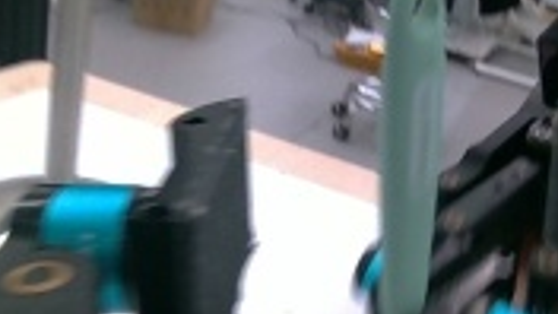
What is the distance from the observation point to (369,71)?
295.4 centimetres

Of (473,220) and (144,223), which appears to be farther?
(473,220)

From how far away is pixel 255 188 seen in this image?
563mm

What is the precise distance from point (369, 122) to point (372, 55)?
0.596m

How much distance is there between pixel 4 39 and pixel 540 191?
4.626 feet

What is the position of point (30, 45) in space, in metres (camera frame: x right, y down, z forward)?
(-0.502, -0.228, 1.430)

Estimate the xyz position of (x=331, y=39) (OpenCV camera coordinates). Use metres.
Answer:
(0.265, -0.580, 3.356)

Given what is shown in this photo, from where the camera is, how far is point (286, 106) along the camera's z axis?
2454mm

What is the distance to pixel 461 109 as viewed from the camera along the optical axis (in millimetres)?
2857

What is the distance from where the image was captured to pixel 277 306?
0.429 meters

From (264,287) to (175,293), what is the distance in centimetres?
37.1

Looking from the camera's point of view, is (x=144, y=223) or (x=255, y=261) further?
(x=255, y=261)

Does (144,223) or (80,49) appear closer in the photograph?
(144,223)

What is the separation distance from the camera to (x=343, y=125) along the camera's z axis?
238.2 centimetres

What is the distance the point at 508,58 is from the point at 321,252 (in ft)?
11.466

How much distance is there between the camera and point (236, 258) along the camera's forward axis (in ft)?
0.305

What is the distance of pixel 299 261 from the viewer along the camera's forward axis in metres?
0.478

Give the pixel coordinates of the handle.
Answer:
[410, 109]
